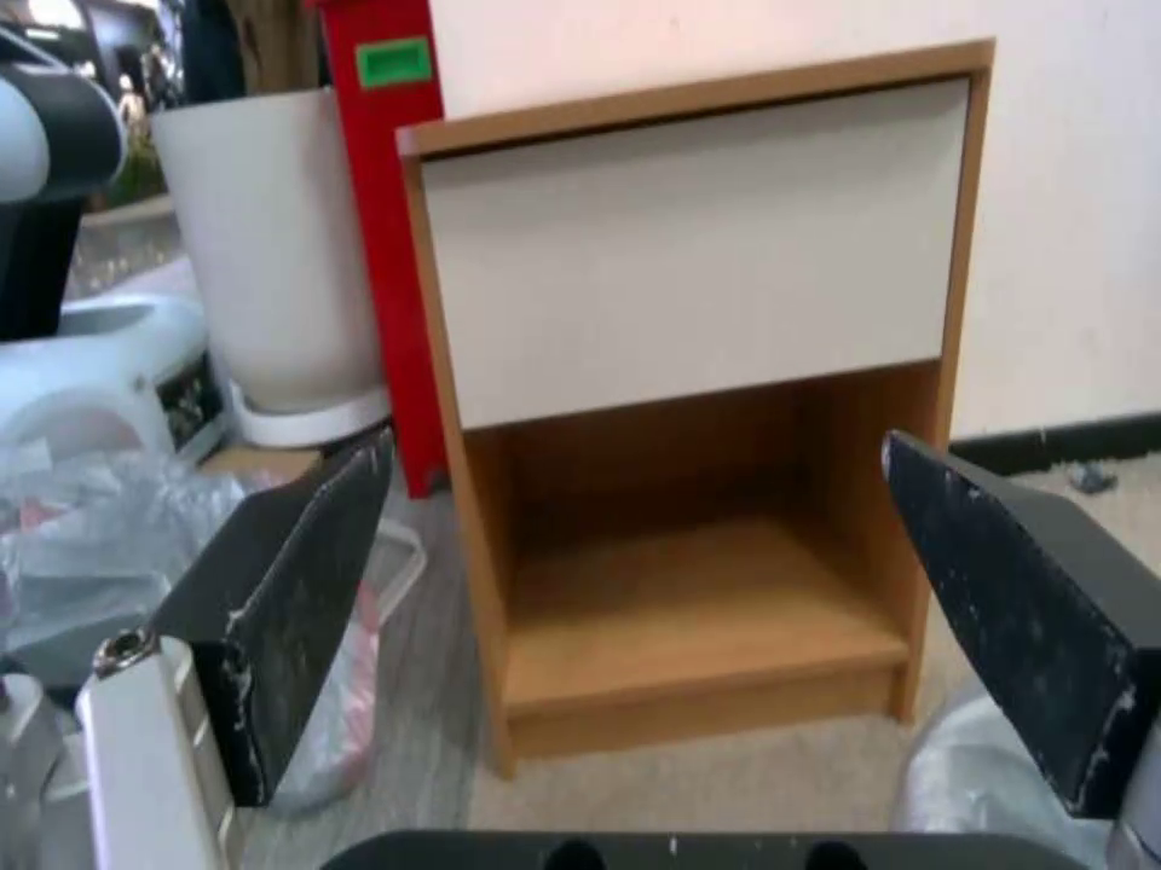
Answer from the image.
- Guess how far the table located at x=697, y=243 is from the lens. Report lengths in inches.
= 16.1
